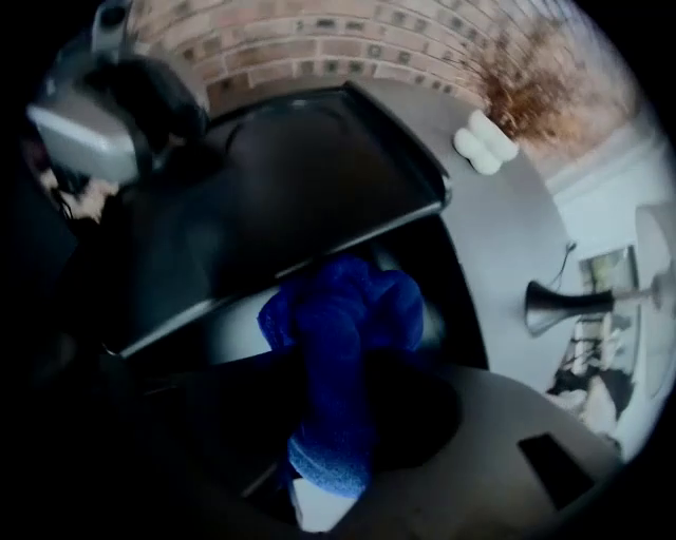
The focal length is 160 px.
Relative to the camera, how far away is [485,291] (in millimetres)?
153

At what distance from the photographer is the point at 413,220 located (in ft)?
0.26

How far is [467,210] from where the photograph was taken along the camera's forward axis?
17.6cm

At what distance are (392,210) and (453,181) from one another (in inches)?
7.69

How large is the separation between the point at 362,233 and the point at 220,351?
17.0cm

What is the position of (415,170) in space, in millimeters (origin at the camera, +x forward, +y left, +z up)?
(86, -49, 62)

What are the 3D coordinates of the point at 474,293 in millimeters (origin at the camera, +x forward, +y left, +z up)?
(152, -159, -31)

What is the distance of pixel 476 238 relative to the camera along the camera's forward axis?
0.17 meters

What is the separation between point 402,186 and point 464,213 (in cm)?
15.9

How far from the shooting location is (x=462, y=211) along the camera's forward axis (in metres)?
0.17

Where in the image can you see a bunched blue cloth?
(343, 349)

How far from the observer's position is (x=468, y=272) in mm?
156

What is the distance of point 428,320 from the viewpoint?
5.75 inches

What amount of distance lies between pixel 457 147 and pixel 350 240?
29.4 cm

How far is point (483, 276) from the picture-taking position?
0.16 m
